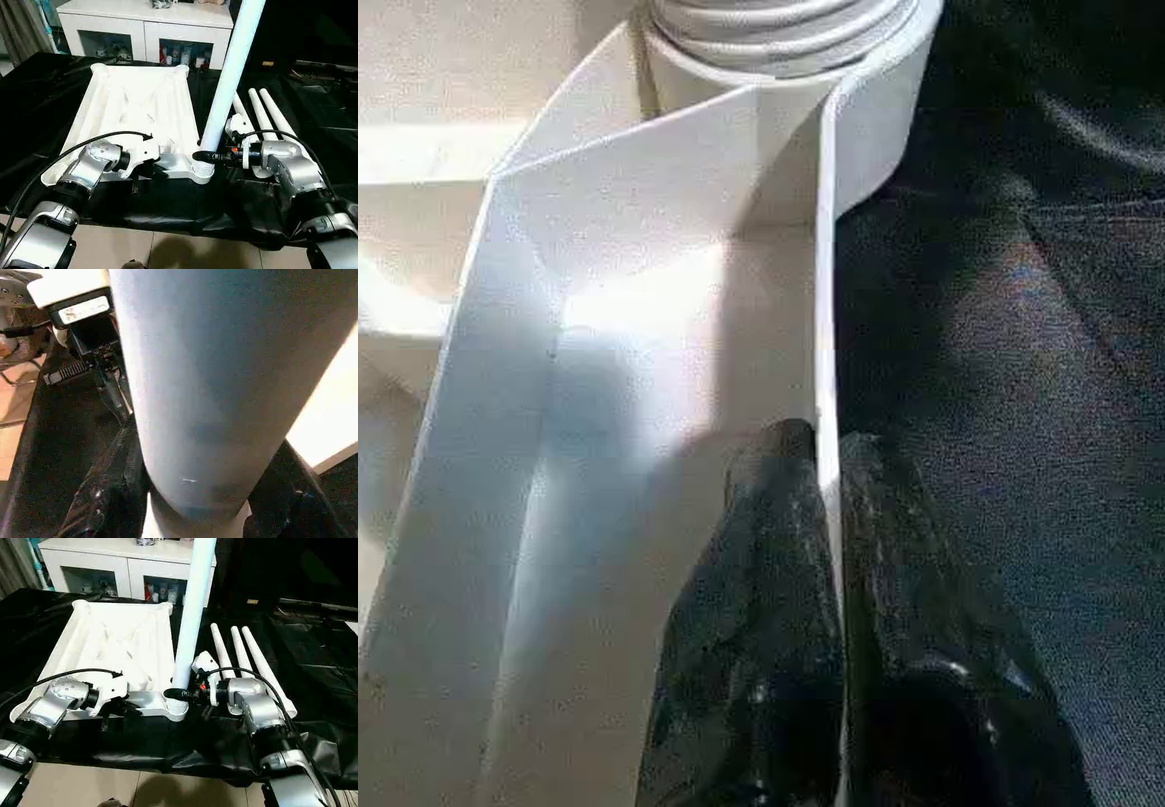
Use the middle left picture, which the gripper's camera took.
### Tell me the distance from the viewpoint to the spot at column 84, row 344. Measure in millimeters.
210 mm

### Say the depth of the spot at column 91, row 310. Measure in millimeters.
165 mm

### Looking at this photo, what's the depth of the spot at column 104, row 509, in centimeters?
5.8 cm

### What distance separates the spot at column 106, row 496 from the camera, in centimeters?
6.0 cm

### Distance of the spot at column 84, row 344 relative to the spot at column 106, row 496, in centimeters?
18.6 cm

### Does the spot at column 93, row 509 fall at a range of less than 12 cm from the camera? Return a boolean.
true

